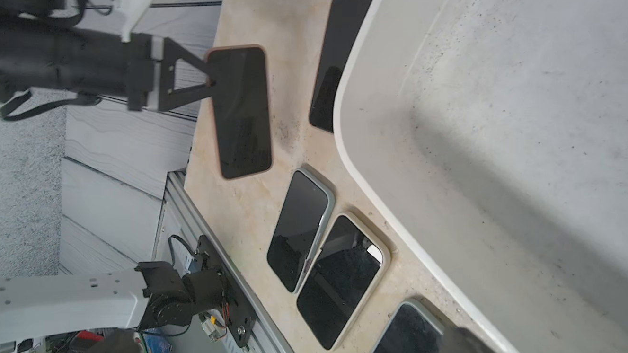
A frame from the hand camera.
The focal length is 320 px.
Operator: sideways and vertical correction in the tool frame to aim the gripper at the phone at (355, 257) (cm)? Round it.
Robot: 7 right, 17 down
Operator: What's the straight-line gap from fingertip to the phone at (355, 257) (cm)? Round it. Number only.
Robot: 27
